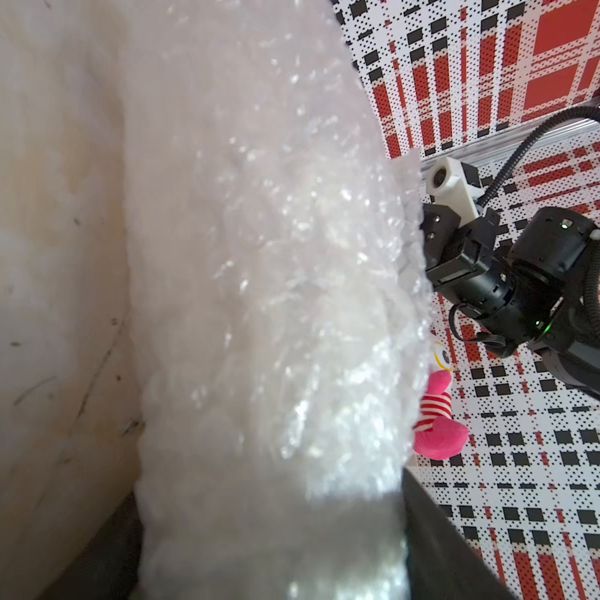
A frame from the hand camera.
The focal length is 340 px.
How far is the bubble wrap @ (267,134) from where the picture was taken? That's 6.4 centimeters.
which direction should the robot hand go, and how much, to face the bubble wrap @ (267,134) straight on Just 0.1 centimeters to the left and 8.5 centimeters up.
